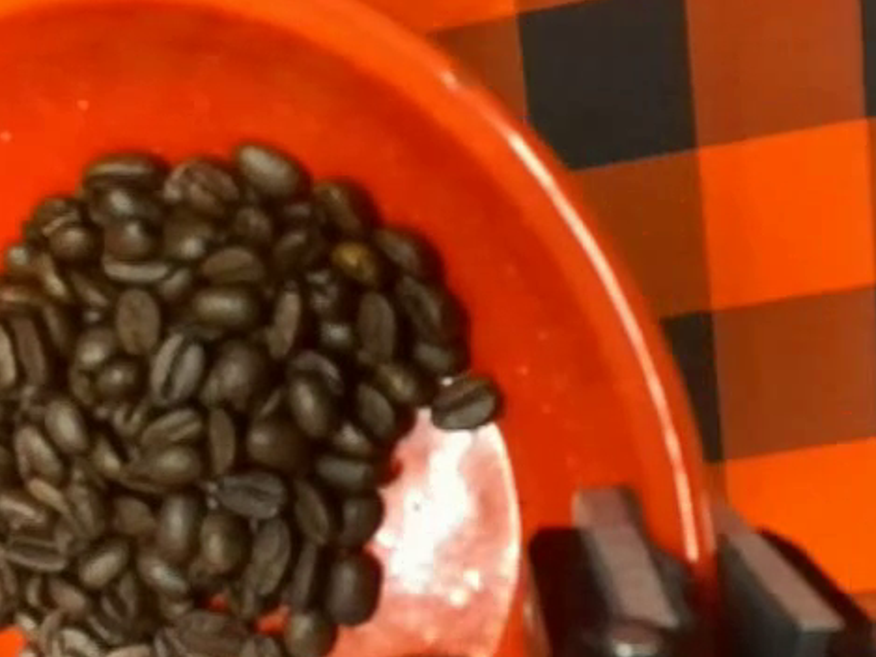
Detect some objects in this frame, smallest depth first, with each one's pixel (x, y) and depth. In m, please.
- brown coffee bean: [271, 174], 0.207 m
- brown coffee bean: [240, 372], 0.209 m
- brown coffee bean: [312, 407], 0.209 m
- brown coffee bean: [271, 441], 0.210 m
- brown coffee bean: [178, 364], 0.210 m
- brown coffee bean: [466, 402], 0.211 m
- brown coffee bean: [256, 495], 0.211 m
- brown coffee bean: [314, 514], 0.212 m
- brown coffee bean: [342, 473], 0.213 m
- brown coffee bean: [223, 536], 0.213 m
- brown coffee bean: [101, 564], 0.215 m
- brown coffee bean: [352, 579], 0.215 m
- brown coffee bean: [361, 516], 0.216 m

